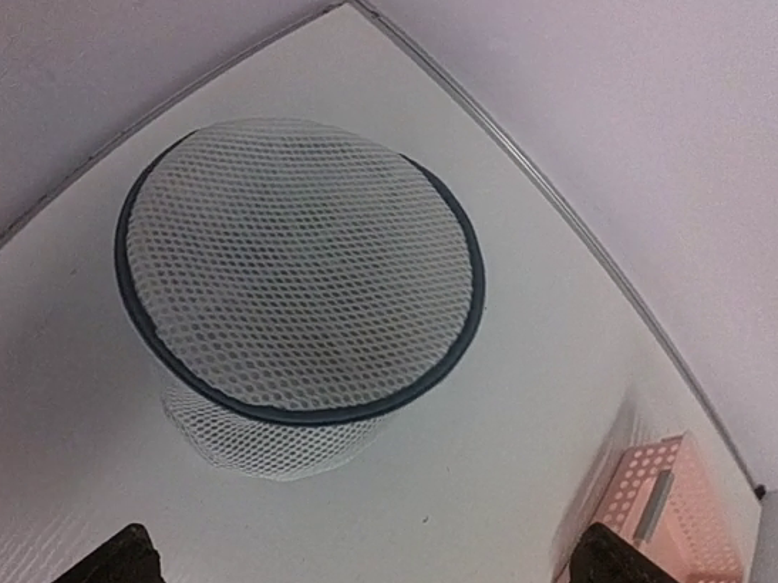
The side of the image the round lid must move toward to reach the pink basket seen at (x=659, y=502) is the right.
Sliding the round lid over to the pink basket seen at (x=659, y=502) would move it in the image in this vertical direction: down.
Distance to the camera of the round lid, compared with the pink basket seen at (x=659, y=502): closer.
